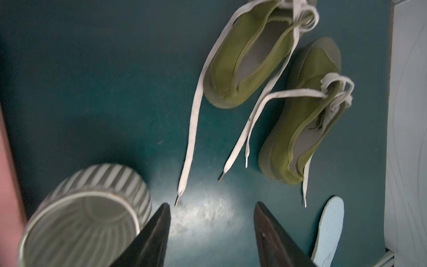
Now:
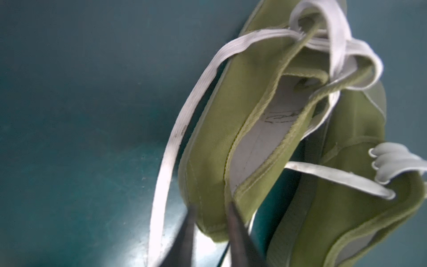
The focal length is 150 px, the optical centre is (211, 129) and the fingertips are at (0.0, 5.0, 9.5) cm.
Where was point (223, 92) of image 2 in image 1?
[235, 30]
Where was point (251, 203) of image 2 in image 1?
[247, 89]
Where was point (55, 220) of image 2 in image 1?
[141, 107]
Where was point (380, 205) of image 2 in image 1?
[320, 101]
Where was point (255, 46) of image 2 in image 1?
[255, 7]
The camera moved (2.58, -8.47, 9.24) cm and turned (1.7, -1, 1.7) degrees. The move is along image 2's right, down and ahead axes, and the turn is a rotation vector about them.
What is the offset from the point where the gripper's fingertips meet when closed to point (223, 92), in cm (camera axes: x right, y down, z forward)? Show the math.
Match in image 1: (235, 30)
Lens distortion: small, but non-square pixels can throw off triangulation
Depth ~ 11.7 cm
Right of the camera ~ 0.9 cm
Down from the camera ~ -2.7 cm
From the fingertips = (right, down, depth) - fingertips = (0.9, -2.7, 11.7) - (0.0, 5.0, 9.5) = (0.9, -7.7, 2.2) cm
Would closing now pinch that exact spot? no
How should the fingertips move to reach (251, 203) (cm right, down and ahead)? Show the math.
Match in image 1: (247, 89)
Lens distortion: small, but non-square pixels can throw off triangulation
Depth ~ 10.0 cm
Right of the camera ~ 2.7 cm
Down from the camera ~ 4.6 cm
From the fingertips = (right, down, depth) - fingertips = (2.7, 4.6, 10.0) - (0.0, 5.0, 9.5) = (2.7, -0.4, 0.5) cm
Would closing now pinch that exact spot? maybe
